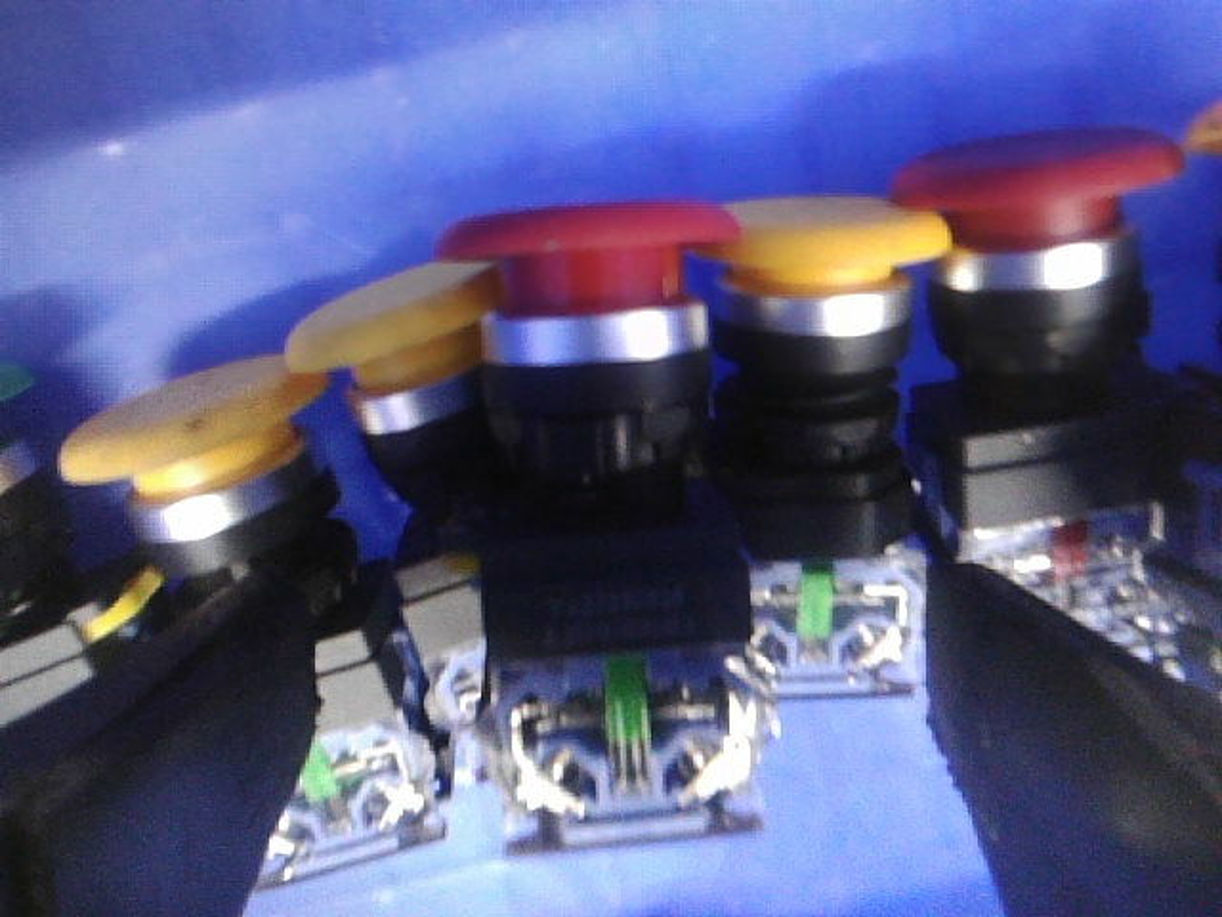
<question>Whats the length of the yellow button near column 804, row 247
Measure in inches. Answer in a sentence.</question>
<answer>A ruler laid along the yellow button near column 804, row 247 would read about 1.2 inches.</answer>
